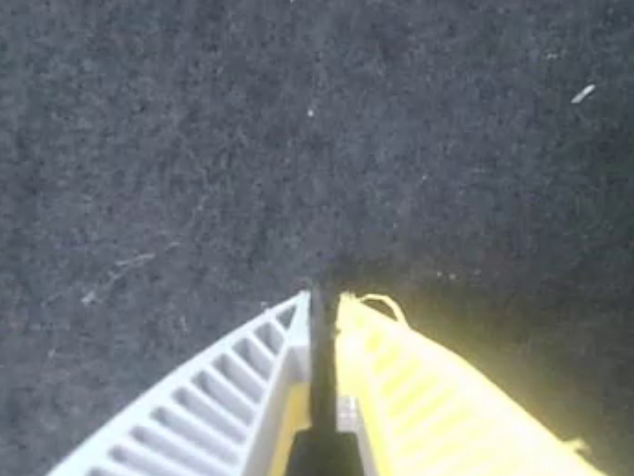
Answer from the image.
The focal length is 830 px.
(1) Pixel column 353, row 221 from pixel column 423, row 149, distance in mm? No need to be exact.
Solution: 17
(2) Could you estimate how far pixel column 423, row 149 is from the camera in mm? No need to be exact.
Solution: 140
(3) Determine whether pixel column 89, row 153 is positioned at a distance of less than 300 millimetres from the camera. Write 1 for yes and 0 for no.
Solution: 1
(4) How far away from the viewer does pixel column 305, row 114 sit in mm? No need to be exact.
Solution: 143
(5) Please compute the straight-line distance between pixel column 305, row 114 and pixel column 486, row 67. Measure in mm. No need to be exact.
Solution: 32
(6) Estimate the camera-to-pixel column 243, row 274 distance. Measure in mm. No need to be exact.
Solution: 144
